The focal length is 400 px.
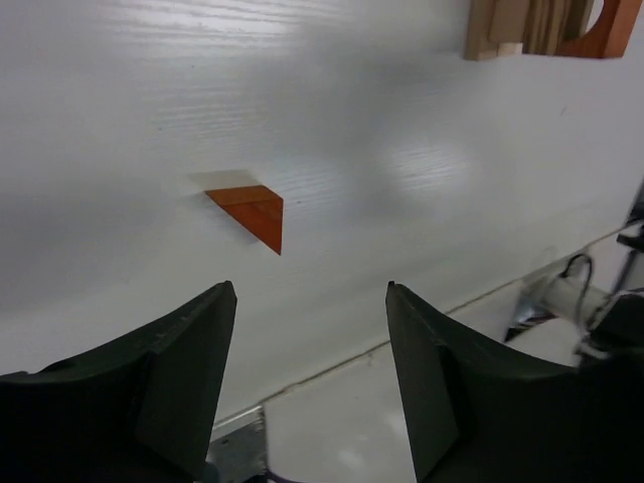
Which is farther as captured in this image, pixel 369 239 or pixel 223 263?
pixel 369 239

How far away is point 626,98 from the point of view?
0.525 meters

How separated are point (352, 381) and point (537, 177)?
0.329 metres

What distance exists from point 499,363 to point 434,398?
0.022 m

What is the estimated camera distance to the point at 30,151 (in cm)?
19.0

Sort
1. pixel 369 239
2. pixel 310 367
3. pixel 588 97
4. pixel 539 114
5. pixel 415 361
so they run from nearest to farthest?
pixel 415 361 < pixel 369 239 < pixel 310 367 < pixel 539 114 < pixel 588 97

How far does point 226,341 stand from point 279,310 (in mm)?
188

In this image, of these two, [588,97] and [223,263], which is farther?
[588,97]

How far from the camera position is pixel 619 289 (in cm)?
88.1

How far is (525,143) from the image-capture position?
43.3cm

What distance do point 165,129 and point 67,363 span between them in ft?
0.572

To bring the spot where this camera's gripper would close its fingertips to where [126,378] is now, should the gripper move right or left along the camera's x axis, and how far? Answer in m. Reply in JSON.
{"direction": "left", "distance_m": 0.029}

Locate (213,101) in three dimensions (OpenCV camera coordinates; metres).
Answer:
(-0.065, -0.082, 0.229)

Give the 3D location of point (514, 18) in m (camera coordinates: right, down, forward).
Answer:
(0.142, -0.168, 0.293)

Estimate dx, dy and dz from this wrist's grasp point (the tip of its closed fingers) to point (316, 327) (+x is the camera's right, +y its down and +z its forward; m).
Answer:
(-0.002, 0.060, 0.214)

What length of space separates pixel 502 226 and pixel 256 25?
37.7 cm

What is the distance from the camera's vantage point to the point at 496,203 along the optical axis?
0.451m

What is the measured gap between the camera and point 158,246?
0.809 feet

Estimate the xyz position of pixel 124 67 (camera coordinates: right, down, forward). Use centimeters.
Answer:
(-10.2, -8.8, 19.8)

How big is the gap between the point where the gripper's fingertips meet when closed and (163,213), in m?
0.134

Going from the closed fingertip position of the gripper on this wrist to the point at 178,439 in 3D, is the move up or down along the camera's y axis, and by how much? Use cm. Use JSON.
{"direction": "down", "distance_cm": 2.9}

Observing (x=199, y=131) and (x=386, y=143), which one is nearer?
(x=199, y=131)

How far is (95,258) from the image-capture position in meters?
0.228

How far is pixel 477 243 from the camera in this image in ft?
1.513

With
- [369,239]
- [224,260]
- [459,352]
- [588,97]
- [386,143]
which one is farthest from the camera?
[588,97]

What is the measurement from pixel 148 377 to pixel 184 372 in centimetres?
2.1

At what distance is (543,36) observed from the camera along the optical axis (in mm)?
280
